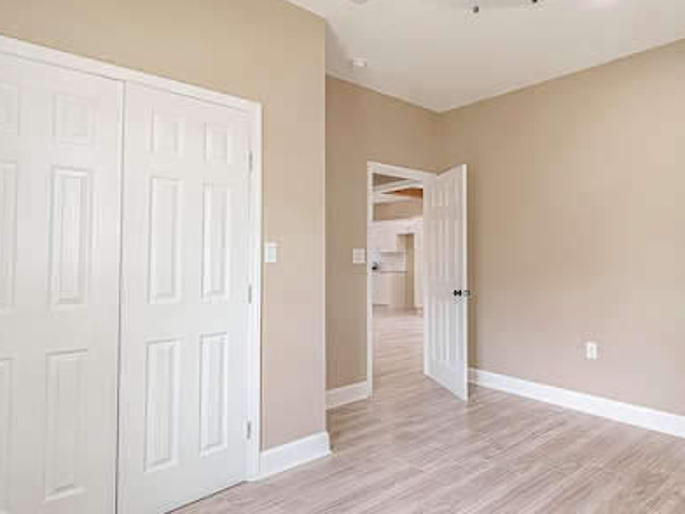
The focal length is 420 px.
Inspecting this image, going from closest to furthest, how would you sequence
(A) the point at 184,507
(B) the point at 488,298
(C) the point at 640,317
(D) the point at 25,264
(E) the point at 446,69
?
(D) the point at 25,264, (A) the point at 184,507, (C) the point at 640,317, (E) the point at 446,69, (B) the point at 488,298

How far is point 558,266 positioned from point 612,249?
1.54 ft

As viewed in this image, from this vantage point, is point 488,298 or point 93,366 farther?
point 488,298

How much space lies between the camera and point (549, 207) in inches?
134

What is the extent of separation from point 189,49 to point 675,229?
3280 mm

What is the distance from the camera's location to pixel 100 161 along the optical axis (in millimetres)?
2088

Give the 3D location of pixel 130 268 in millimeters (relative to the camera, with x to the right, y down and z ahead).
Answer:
(-961, 47, 2158)

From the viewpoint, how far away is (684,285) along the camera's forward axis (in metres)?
2.59

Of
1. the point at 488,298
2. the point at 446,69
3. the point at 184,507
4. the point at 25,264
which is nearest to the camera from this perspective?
the point at 25,264

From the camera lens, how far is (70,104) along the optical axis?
2.02 m

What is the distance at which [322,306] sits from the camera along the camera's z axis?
274 cm

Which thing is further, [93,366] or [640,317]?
[640,317]

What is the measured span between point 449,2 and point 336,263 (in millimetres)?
2447

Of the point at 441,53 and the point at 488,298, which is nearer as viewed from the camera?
the point at 441,53

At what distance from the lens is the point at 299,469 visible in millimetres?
2594

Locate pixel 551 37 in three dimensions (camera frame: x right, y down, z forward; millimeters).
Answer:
(1481, -1548, 2692)

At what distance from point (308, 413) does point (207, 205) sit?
1387mm

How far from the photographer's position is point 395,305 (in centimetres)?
1040

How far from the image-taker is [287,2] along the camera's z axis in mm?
2589

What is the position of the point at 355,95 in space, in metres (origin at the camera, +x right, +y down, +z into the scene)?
(0.16, -1.48, 3.79)

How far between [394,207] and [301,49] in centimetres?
772

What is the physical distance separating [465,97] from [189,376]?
3.36 m

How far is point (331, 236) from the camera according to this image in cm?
371
